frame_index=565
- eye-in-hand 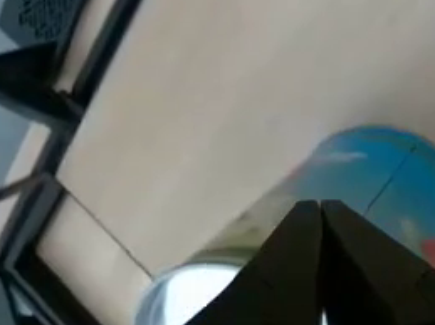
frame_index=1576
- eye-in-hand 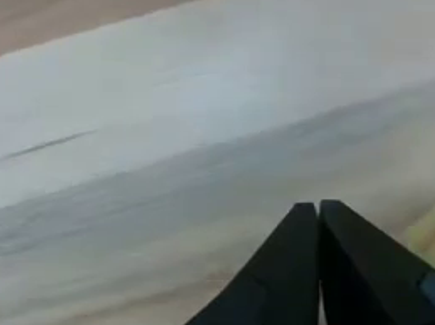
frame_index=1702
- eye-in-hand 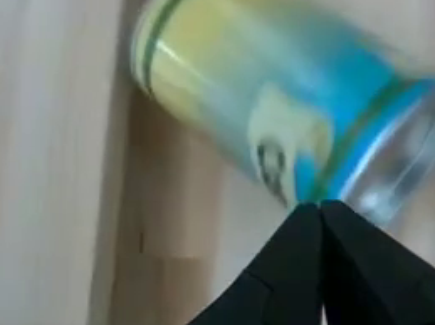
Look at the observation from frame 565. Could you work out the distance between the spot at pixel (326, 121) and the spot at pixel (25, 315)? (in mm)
302 millimetres

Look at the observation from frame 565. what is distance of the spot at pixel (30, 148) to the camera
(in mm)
345 millimetres

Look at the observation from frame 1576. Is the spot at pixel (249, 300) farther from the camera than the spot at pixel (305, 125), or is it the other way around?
the spot at pixel (305, 125)

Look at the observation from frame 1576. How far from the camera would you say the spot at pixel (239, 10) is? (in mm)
163 millimetres

